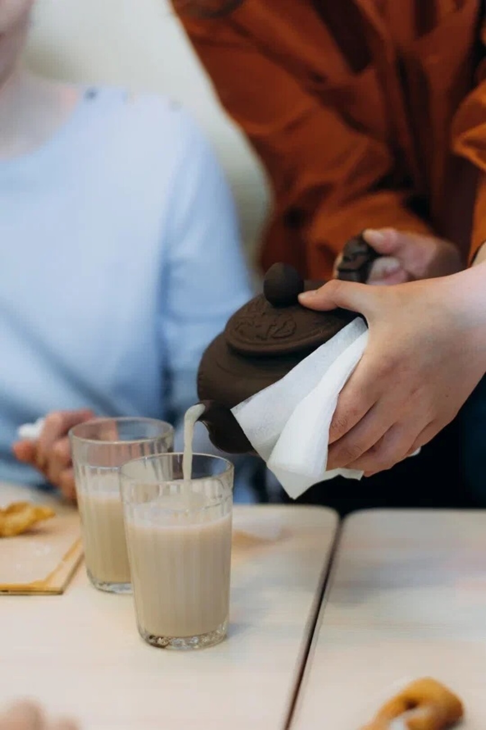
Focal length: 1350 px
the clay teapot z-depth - 88 cm
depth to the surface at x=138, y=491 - 88 cm
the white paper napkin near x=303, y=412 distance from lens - 87 cm
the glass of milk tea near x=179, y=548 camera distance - 87 cm
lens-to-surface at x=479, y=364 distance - 93 cm
